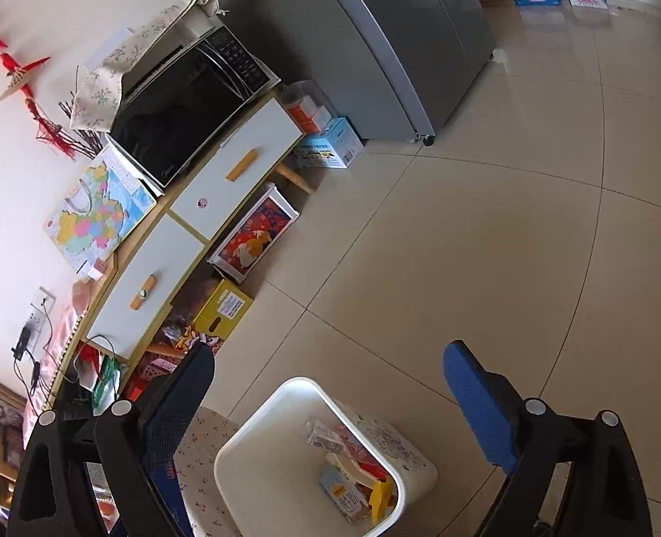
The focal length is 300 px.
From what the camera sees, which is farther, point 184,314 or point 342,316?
point 184,314

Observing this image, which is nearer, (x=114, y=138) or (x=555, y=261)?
(x=555, y=261)

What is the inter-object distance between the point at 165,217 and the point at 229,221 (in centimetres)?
20.8

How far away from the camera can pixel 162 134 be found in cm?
63.8

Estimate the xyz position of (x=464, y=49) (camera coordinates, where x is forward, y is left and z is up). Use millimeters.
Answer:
(814, -498, 810)

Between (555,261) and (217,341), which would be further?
(217,341)

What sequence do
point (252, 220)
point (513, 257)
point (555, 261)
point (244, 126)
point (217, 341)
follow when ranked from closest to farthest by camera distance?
point (555, 261), point (513, 257), point (244, 126), point (217, 341), point (252, 220)

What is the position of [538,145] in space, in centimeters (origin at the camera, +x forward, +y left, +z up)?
(64.2, -58.1, 34.1)

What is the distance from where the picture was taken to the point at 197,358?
0.302ft

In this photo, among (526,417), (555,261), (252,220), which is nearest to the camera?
(526,417)

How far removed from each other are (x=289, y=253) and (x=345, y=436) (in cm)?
65.2

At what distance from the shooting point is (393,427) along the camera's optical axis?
1.644 feet

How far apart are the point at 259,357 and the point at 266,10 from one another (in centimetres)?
106.2

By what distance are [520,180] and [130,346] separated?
1.216 meters

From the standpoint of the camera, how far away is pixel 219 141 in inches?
30.80

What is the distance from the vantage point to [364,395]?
576 millimetres

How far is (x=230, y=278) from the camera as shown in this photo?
39.78 inches

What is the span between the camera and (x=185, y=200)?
0.777 metres

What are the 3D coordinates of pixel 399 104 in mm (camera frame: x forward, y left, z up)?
(800, -210, 495)

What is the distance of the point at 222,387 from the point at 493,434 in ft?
2.865

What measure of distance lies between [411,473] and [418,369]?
284mm

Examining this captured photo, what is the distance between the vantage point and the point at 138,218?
2.692ft

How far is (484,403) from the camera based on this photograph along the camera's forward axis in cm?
7.5
